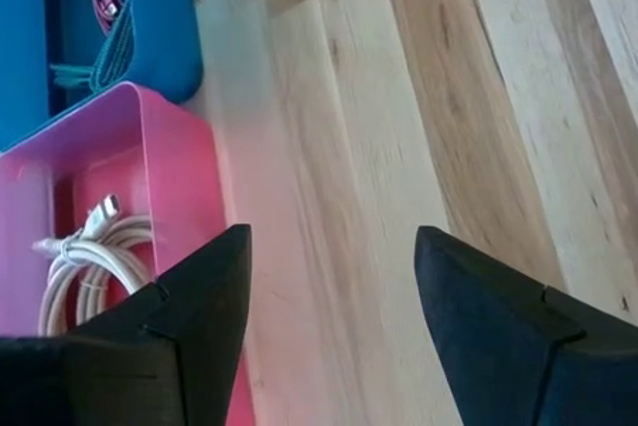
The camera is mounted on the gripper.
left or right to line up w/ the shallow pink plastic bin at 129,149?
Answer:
Left.
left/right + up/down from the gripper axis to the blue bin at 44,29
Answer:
Left: 0.252 m / up: 0.038 m.
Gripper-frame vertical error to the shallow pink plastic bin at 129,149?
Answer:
Down: 0.052 m.
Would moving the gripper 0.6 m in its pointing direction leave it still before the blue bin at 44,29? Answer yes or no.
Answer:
No.
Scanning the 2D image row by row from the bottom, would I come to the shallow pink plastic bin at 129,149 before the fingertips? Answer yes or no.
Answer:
No.
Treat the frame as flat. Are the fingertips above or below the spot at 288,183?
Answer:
Below.
